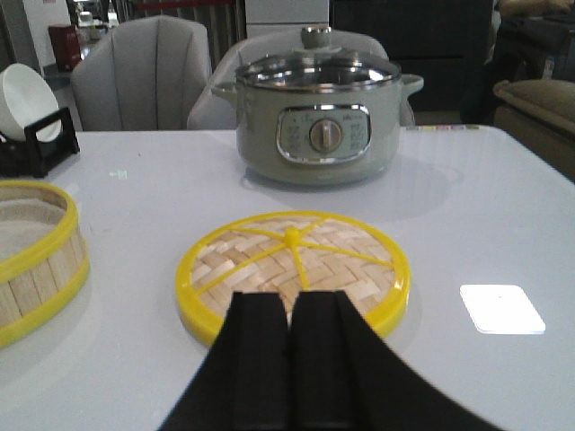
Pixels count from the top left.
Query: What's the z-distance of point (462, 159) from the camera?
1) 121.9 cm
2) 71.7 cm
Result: 2
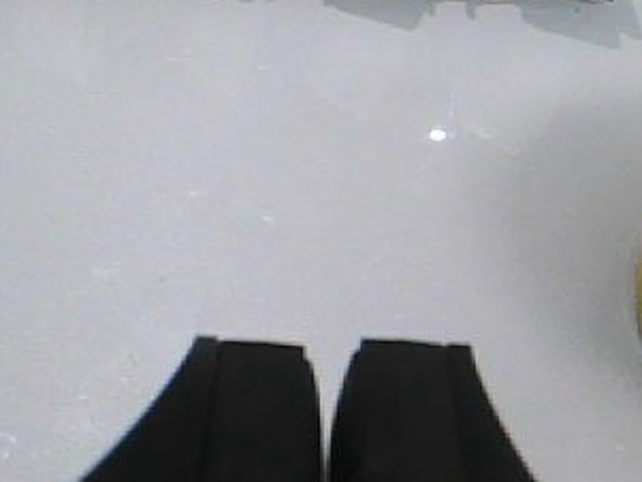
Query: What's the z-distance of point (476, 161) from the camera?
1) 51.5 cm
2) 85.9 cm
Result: 1
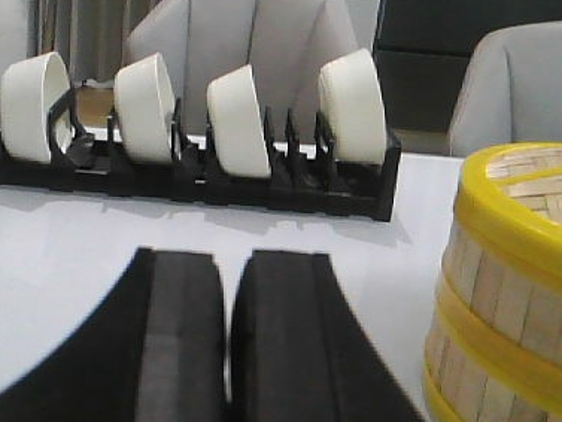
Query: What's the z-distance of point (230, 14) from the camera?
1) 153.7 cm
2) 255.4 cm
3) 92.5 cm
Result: 1
